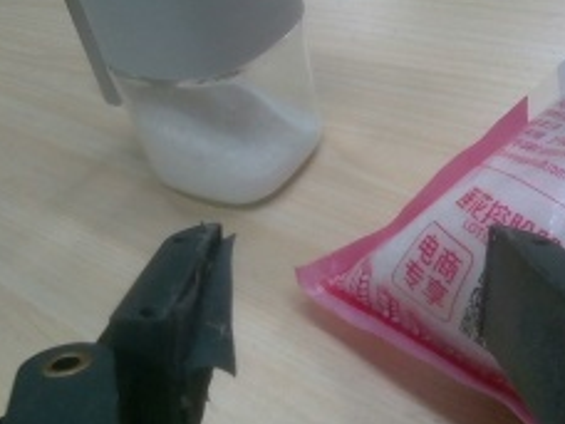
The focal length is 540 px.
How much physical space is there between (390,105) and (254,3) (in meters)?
0.118

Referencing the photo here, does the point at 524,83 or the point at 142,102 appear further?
the point at 524,83

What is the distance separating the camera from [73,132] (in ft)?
1.060

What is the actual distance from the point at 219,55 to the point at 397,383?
0.128 meters

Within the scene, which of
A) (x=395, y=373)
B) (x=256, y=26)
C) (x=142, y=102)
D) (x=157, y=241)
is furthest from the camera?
(x=157, y=241)

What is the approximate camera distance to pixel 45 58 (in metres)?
0.407

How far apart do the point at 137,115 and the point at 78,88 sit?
15.5 cm

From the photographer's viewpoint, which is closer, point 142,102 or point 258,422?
point 258,422

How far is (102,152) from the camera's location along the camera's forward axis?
30.2cm

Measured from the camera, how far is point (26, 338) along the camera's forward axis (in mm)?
216

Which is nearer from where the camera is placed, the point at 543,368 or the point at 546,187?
the point at 543,368

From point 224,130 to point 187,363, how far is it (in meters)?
0.157

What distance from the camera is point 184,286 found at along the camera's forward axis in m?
0.077

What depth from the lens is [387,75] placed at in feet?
1.016

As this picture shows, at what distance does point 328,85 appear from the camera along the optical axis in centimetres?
31.3

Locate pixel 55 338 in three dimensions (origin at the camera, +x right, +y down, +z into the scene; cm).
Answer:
(-8.9, 5.0, 21.4)

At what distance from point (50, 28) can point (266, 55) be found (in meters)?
0.313

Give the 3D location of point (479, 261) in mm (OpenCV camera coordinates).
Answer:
(53, 13, 142)

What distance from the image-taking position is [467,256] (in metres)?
0.146

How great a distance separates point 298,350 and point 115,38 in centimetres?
13.3

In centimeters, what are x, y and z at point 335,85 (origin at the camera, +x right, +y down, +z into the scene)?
(3.1, -7.3, 31.1)

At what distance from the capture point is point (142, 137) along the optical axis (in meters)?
0.245

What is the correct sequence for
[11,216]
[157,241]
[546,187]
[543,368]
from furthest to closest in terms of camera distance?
[11,216]
[157,241]
[546,187]
[543,368]
